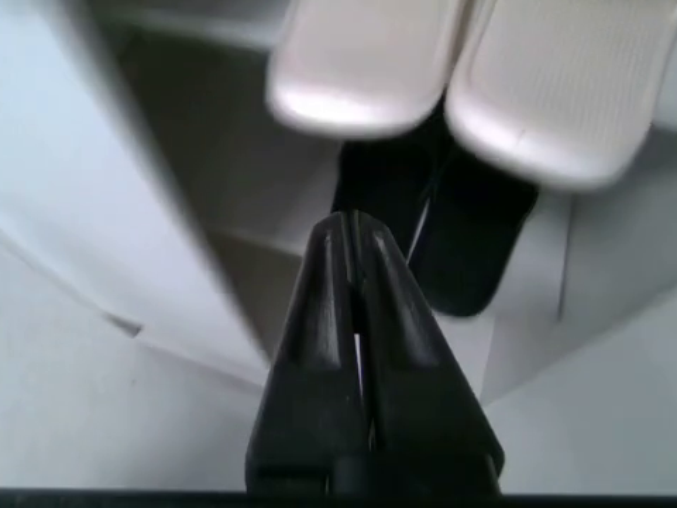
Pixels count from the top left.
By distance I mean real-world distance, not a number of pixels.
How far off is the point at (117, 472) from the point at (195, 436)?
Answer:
approx 5.3 centimeters
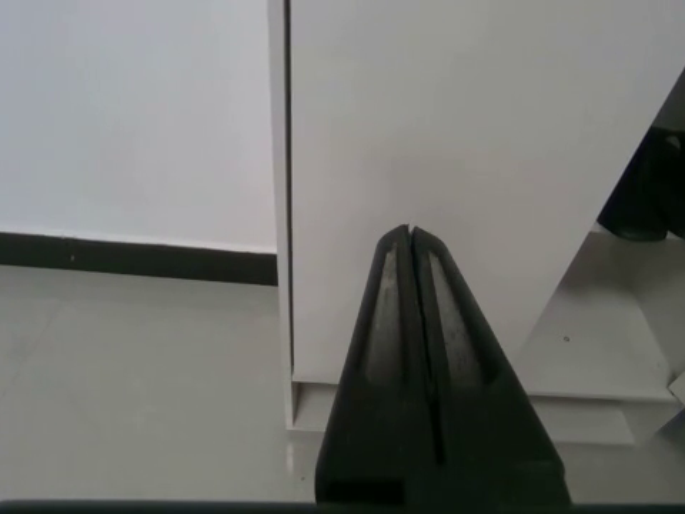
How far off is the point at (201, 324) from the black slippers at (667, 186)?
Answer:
approx 46.7 centimeters
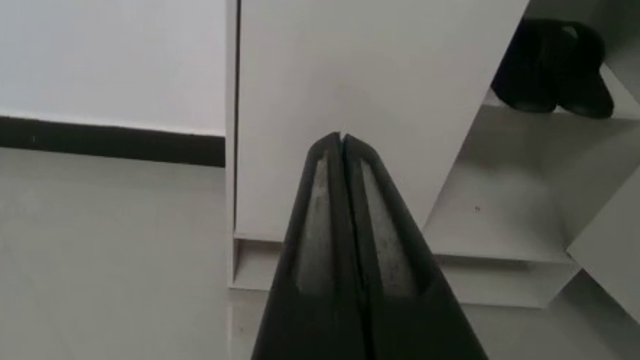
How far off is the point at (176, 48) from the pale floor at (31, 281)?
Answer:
approx 29.2 centimeters
